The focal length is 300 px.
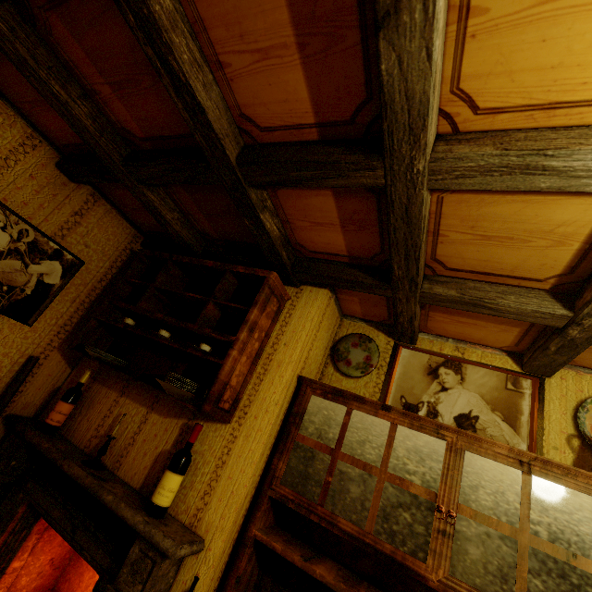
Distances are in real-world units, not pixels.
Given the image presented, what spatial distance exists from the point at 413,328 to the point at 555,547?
1.20 m

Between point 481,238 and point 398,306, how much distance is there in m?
0.67

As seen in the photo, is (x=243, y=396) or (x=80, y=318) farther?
(x=80, y=318)

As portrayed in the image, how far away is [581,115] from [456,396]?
171cm

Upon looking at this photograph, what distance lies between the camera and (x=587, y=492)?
4.23 ft

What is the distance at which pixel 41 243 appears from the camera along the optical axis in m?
2.11

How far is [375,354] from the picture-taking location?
2328 millimetres

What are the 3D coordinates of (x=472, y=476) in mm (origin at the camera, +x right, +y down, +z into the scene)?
(856, 878, 1438)

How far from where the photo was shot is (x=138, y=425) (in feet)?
6.56

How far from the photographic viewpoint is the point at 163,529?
1.44 meters

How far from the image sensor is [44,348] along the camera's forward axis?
2250mm

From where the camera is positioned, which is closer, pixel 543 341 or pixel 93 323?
pixel 543 341

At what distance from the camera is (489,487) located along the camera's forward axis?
1.40 m

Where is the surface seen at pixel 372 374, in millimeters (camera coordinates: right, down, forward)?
(590, 604, 2287)

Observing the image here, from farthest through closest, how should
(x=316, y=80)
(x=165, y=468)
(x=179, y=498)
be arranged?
(x=165, y=468), (x=179, y=498), (x=316, y=80)

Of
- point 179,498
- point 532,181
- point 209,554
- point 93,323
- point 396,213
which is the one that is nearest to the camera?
point 532,181

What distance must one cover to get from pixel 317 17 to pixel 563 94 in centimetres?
75

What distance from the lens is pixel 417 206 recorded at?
120cm

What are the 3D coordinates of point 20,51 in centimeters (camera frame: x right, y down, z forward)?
(-122, -108, 131)

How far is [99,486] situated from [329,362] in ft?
5.44

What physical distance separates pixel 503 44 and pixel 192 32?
101cm

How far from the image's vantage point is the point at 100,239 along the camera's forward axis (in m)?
2.46

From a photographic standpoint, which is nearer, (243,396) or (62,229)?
(243,396)
